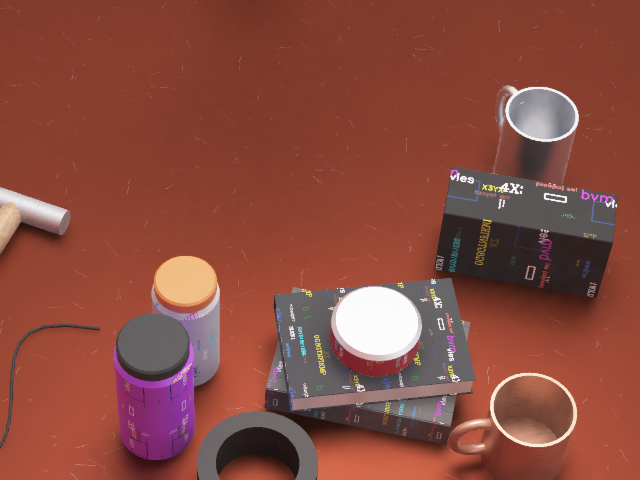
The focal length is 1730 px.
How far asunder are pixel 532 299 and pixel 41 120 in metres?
0.562

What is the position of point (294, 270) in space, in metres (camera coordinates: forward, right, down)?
(1.761, -0.026, 0.031)

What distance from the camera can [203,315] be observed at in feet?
5.175

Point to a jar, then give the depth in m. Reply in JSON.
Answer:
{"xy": [154, 386], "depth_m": 1.514}

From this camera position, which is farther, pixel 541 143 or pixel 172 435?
pixel 541 143

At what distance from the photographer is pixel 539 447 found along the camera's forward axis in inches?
61.37

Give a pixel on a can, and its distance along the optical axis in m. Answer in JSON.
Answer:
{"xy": [375, 331], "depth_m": 1.606}

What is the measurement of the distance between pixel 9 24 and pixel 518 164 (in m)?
0.605

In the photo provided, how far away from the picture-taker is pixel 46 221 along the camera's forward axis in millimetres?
1758

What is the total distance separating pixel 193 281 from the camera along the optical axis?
1.576m

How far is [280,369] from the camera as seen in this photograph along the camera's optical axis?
1646mm

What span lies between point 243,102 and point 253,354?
1.089 feet

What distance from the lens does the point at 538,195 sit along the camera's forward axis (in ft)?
5.631

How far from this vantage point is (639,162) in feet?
6.142

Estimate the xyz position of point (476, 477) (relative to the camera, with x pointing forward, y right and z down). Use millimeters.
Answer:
(1624, 147, 223)

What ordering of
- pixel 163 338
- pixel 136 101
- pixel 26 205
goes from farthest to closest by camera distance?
1. pixel 136 101
2. pixel 26 205
3. pixel 163 338

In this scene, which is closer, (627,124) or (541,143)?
(541,143)

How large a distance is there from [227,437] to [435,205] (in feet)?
1.259

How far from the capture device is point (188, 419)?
5.216 feet
